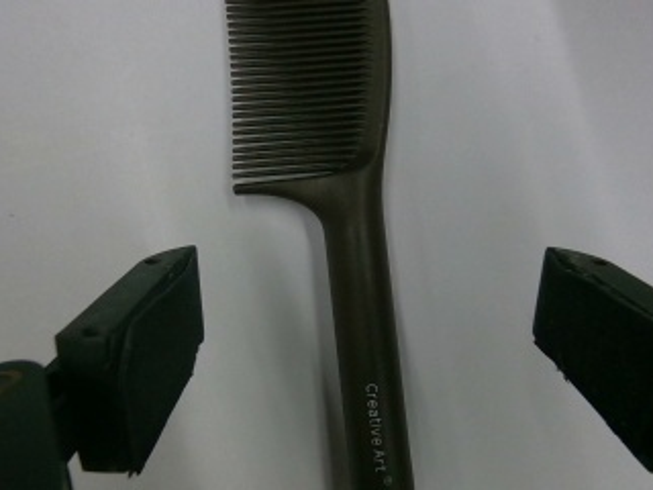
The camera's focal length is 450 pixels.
[request] Please give distance of pixel column 639, row 205 from pixel column 62, row 117. (Unit: cm) Leave out the unit.
[reply] 19.6
[request] Is distance camera to pixel column 17, row 43 smaller than 21 centimetres? (yes/no)
[reply] yes
[request] Could you tell me how far apart pixel column 58, row 152 and pixel column 558, row 417 really are, in cm? Leave out the unit.
[reply] 18.5
